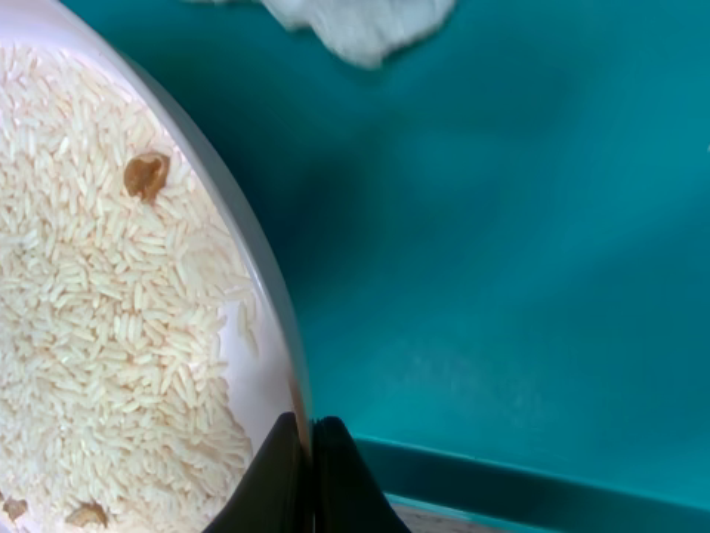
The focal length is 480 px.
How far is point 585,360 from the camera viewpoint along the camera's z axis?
16.7cm

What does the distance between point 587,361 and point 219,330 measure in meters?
0.129

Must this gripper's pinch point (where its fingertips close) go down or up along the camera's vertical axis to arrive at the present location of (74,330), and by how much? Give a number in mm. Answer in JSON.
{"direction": "up", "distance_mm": 20}

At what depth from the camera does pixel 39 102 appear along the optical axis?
3.68 inches

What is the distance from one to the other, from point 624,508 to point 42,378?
194 mm

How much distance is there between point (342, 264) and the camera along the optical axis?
18.0 centimetres

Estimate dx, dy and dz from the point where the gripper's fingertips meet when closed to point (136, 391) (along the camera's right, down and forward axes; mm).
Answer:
(-38, -7, 7)

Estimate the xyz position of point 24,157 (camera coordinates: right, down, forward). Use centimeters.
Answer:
(-7.1, -2.4, 9.7)

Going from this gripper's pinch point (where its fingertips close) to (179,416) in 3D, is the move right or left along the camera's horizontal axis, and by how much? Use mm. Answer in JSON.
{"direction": "left", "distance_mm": 28}

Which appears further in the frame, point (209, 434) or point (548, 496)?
point (548, 496)

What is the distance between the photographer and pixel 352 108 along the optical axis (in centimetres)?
16.3

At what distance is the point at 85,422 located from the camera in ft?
0.353

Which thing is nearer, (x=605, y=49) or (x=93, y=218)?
(x=93, y=218)

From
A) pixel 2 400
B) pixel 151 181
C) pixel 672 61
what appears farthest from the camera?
pixel 672 61

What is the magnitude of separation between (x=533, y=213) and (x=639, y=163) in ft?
0.103

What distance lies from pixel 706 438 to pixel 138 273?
181 mm

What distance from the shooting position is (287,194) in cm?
17.7

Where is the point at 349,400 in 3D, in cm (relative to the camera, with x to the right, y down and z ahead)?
(-0.3, 5.4, 19.6)

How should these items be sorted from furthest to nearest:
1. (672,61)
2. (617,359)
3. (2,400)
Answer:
(617,359), (672,61), (2,400)

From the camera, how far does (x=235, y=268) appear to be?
8.9 centimetres

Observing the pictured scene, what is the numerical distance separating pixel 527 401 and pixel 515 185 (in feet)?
0.253

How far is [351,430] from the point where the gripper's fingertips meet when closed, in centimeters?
11.1

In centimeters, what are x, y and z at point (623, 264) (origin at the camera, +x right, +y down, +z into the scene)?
(8.3, -0.1, 15.6)

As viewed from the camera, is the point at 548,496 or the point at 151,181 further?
the point at 548,496

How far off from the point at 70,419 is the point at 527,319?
14.1cm

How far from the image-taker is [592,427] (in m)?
0.174

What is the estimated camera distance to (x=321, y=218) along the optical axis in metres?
0.176
